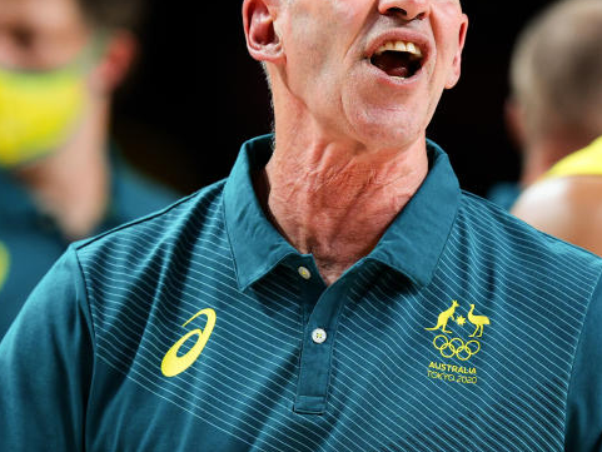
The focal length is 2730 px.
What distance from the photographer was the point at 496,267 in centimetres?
397

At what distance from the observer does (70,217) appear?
25.4ft

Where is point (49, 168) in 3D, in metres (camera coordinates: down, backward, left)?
(-0.17, -7.88, 0.72)

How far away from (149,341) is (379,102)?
47 cm

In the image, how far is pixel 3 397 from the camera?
3840 mm

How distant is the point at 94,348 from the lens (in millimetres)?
3835

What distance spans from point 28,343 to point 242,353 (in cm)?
31

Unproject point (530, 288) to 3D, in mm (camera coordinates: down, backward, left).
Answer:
(89, -3875, -325)

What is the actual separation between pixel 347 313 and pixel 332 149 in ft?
1.07

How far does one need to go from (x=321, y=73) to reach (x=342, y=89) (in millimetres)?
73

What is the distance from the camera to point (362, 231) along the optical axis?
408cm

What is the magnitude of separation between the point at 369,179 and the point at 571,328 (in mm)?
475

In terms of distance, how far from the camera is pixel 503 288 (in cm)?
390

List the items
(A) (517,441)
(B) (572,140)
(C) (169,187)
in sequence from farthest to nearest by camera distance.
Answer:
(C) (169,187) > (B) (572,140) > (A) (517,441)

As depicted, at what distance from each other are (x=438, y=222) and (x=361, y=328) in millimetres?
292

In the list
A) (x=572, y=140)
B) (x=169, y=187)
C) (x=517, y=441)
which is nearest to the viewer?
(x=517, y=441)

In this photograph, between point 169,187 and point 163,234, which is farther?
point 169,187

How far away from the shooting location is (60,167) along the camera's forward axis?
790 cm

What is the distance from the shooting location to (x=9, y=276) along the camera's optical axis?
7.28 m

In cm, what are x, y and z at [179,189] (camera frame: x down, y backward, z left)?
(-29, -2220, 98)

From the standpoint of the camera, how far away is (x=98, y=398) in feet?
12.5

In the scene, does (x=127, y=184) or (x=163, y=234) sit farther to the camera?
(x=127, y=184)

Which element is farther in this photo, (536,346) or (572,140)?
(572,140)
